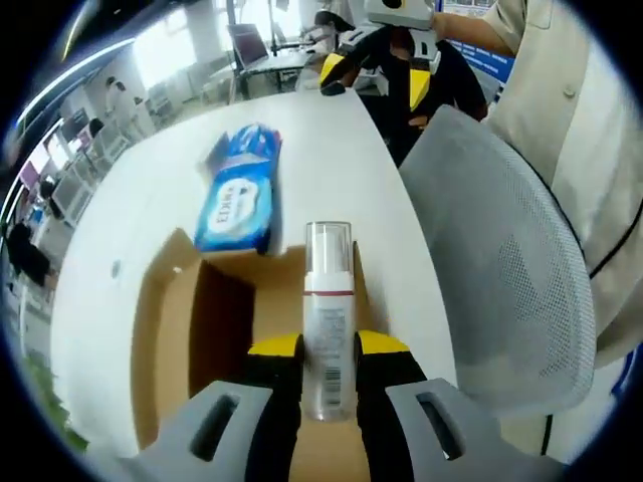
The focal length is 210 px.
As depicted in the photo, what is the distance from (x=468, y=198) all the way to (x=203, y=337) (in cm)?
36.7

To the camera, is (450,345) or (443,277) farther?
(443,277)

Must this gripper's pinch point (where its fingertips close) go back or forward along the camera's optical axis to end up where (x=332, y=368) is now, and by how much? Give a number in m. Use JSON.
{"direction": "back", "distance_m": 0.029}

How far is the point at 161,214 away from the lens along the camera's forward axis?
344 millimetres

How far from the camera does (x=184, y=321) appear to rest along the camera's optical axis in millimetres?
148

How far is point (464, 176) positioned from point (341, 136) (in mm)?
289

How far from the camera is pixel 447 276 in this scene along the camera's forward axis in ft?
0.938

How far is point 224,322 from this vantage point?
7.64 inches

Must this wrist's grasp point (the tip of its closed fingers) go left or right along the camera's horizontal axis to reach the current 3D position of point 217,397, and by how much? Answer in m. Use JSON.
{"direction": "left", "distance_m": 0.033}

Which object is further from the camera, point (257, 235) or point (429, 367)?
point (257, 235)

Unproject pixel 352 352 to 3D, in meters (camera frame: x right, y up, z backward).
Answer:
(0.012, -0.059, -0.099)

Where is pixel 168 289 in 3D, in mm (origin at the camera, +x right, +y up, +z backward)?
(-228, -71, -230)

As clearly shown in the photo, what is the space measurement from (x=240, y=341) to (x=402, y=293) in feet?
0.666

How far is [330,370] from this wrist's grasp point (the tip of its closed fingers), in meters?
0.034

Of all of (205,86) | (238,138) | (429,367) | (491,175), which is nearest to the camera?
(429,367)

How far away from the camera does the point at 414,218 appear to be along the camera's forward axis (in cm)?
30.7

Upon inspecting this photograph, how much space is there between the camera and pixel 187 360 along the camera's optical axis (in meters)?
0.126

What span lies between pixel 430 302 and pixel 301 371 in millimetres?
200

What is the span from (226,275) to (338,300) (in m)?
0.155

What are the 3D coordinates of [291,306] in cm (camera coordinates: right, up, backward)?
(-4.5, -8.0, -24.2)

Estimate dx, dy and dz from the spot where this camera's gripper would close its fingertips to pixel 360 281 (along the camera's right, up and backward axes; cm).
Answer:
(2.9, 1.4, -5.6)

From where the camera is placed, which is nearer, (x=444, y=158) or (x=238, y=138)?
(x=444, y=158)

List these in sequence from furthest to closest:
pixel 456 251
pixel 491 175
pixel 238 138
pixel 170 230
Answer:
pixel 238 138 → pixel 170 230 → pixel 456 251 → pixel 491 175

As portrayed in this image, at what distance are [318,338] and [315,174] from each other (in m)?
0.317

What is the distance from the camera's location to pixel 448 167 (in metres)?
0.280

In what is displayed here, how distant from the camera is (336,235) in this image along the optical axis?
0.400 feet

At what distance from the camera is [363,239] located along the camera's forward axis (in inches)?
11.43
